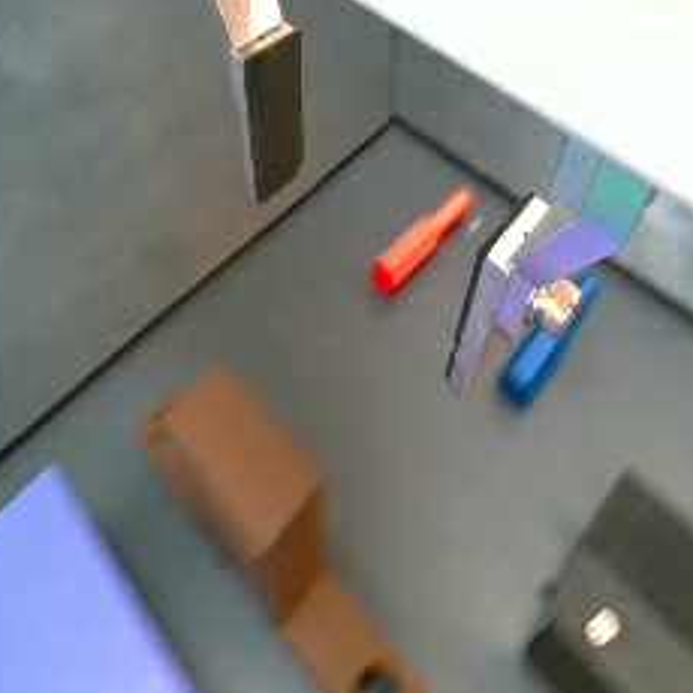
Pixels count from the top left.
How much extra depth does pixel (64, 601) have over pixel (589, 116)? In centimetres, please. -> about 12.3cm
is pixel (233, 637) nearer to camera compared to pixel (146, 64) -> yes
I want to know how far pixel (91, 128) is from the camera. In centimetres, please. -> about 30.1cm
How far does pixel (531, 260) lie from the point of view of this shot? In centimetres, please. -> about 10.8cm
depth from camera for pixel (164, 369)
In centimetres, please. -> about 31.5cm
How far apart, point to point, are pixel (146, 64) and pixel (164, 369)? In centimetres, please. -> about 15.8cm
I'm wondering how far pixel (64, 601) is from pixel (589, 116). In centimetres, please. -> about 22.1cm
